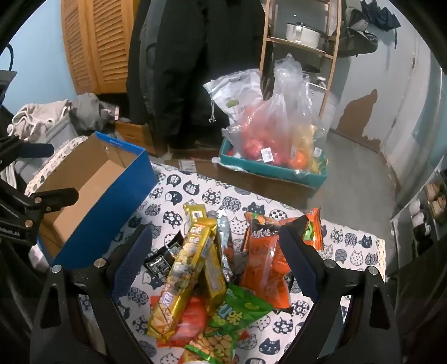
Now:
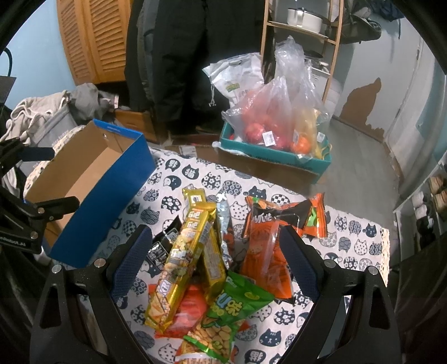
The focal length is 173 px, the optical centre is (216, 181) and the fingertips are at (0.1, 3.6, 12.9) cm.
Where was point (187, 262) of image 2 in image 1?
[189, 275]
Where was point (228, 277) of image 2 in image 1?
[228, 289]
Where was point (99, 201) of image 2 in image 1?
[101, 214]
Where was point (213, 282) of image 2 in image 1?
[213, 294]
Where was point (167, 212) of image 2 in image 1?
[169, 226]
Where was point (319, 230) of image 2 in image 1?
[315, 243]
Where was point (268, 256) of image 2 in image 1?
[267, 269]
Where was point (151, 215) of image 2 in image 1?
[153, 229]
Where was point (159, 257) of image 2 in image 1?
[162, 270]
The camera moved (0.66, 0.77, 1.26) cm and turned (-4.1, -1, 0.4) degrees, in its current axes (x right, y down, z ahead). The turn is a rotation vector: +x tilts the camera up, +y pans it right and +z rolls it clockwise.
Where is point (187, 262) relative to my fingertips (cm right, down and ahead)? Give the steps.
In image 1: (189, 275)
Lens distortion: too large to triangulate
Estimated depth ≈ 21.9 cm
Right of the camera ≈ -4.0 cm
Down from the camera ≈ 11.3 cm
Offset = (right, down, depth) - fingertips = (-4.0, 11.3, 21.9) - (0.1, 3.6, 12.9) = (-4.1, 7.7, 9.0) cm
Between the fingers? no
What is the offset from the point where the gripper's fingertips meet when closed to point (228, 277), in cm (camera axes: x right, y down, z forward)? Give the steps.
In image 1: (228, 289)
Lens distortion: too large to triangulate
Estimated depth ≈ 23.1 cm
Right of the camera ≈ 1.8 cm
Down from the camera ≈ 14.5 cm
Offset = (right, down, depth) - fingertips = (1.8, 14.5, 23.1) - (0.1, 3.6, 12.9) = (1.7, 10.9, 10.2) cm
Between the fingers? no
